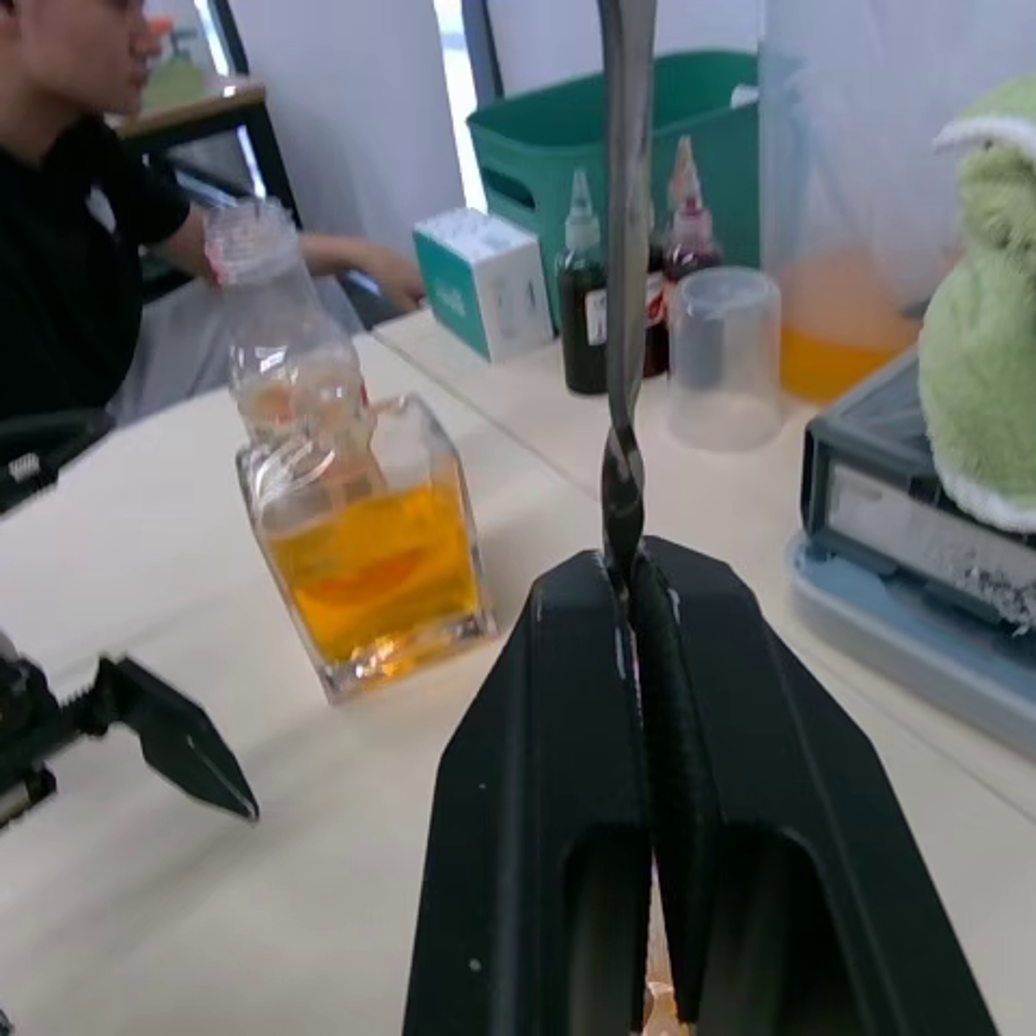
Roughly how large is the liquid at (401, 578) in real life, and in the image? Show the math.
Real size ≈ 7.8 cm
Edges: (303, 619), (471, 550)
Size in pixels = √((471 - 303)² + (619 - 550)²) = 182 px
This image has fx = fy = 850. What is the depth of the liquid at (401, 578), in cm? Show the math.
Depth = focal length · real size / size in pixels = 850 · 7.8 / 182 = 36.4 cm
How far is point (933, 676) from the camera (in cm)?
33.6
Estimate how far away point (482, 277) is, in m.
0.60
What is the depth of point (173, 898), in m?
0.33
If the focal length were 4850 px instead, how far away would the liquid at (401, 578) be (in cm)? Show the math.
Depth = focal length · real size / size in pixels = 4850 · 7.8 / 182 = 207.9 cm
